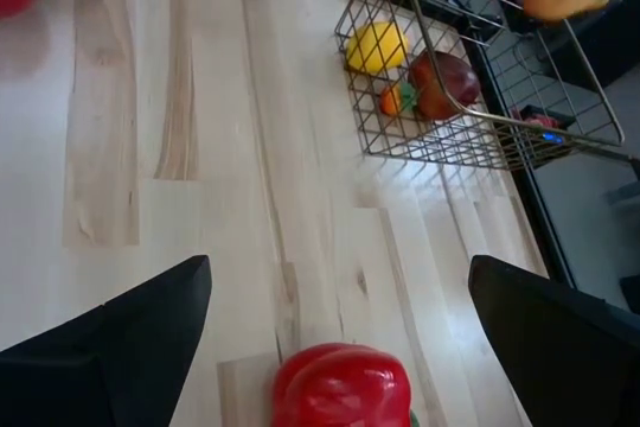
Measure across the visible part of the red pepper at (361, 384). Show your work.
True span ≈ 8.1 cm
Edges: (274, 384), (409, 384)
Apparent span = 409 - 274 = 135 px
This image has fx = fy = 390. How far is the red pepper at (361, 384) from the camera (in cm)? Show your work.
Distance = focal length * true span / apparent span = 390 * 8.1 / 135 = 23.4 cm
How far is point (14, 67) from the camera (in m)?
0.25
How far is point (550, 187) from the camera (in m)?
2.20
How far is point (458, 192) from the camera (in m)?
0.43
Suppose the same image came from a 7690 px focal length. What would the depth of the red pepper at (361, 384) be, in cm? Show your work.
Distance = focal length * true span / apparent span = 7690 * 8.1 / 135 = 461.4 cm
